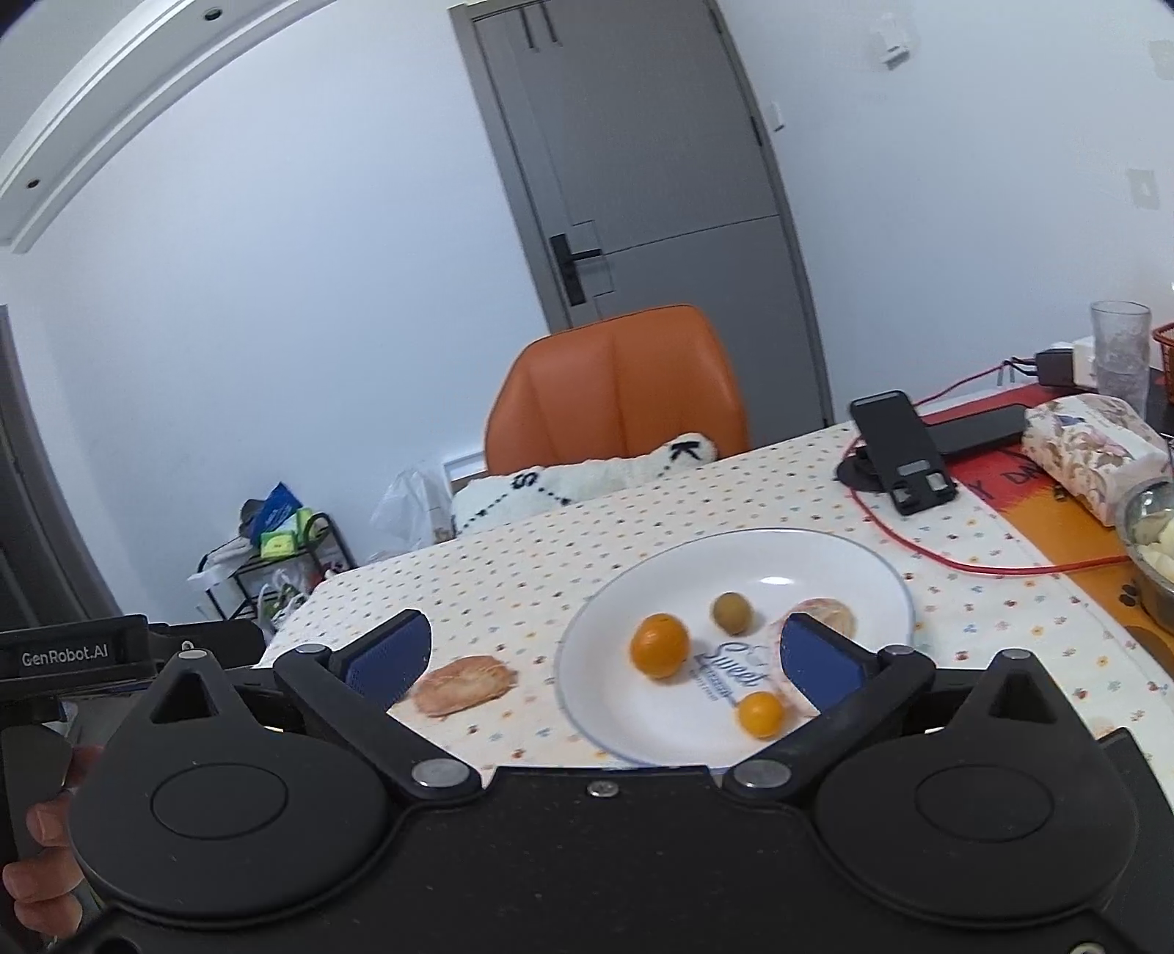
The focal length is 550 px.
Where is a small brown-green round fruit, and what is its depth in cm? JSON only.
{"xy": [731, 613], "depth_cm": 33.0}
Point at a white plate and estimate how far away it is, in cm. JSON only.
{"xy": [865, 566], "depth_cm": 30.9}
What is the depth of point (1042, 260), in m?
0.644
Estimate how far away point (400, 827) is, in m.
0.046
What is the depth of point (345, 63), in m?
1.325
